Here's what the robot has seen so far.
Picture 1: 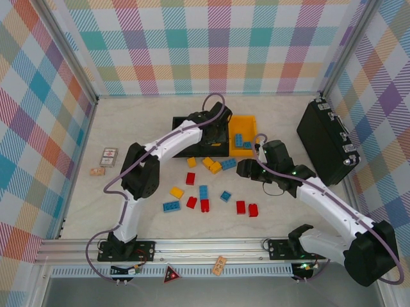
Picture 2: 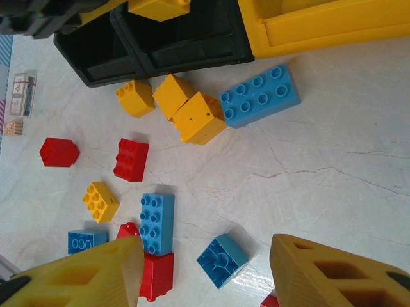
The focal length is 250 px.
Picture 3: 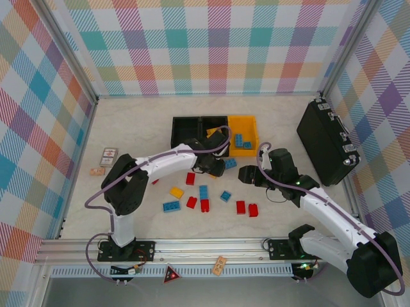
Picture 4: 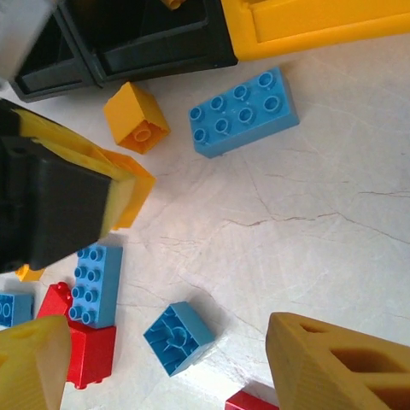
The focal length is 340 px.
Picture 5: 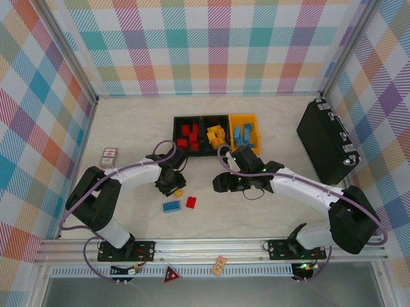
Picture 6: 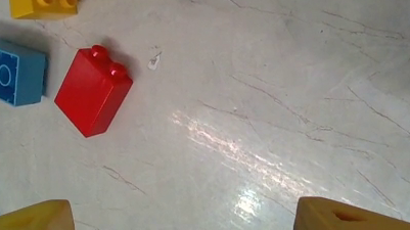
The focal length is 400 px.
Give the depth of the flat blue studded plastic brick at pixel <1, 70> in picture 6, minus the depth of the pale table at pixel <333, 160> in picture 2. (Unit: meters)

0.054 m

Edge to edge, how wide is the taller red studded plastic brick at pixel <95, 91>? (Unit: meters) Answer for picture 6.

roughly 0.035 m

